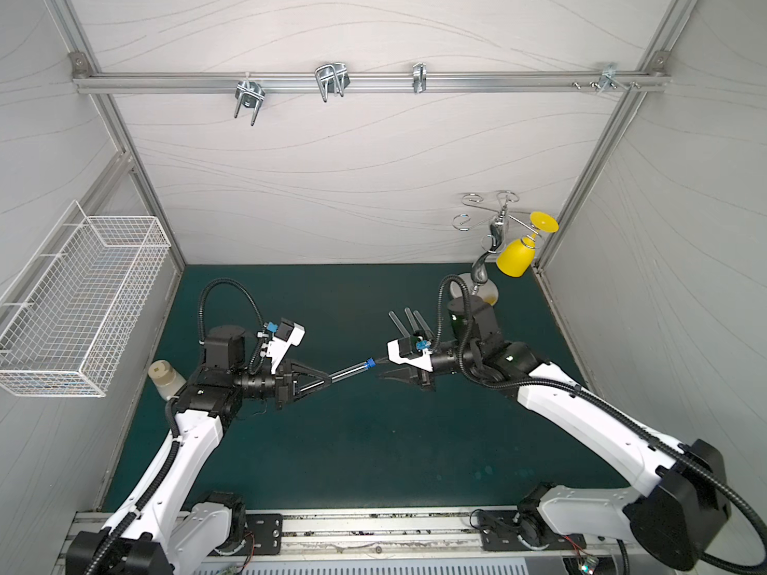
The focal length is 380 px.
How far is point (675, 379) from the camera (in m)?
0.778
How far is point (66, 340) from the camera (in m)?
0.673
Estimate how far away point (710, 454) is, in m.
0.423
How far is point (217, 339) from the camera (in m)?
0.608
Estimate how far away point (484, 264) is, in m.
1.076
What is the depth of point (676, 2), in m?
0.739
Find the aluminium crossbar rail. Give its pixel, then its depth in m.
(81, 81), 0.778 m
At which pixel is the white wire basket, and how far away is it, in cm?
(52, 329), 67.7 cm
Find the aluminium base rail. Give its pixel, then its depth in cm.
(312, 537), 75.9 cm
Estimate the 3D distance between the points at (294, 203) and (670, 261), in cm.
90.2
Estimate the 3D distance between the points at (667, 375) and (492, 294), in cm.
46.2
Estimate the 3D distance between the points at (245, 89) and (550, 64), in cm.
65.8
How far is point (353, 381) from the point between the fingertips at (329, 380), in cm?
4.6
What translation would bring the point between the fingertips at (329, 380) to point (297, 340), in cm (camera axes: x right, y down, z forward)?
-5.2, -7.7, -3.6
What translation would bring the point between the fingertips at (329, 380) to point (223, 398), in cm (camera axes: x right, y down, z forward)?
-15.3, 0.1, -12.3
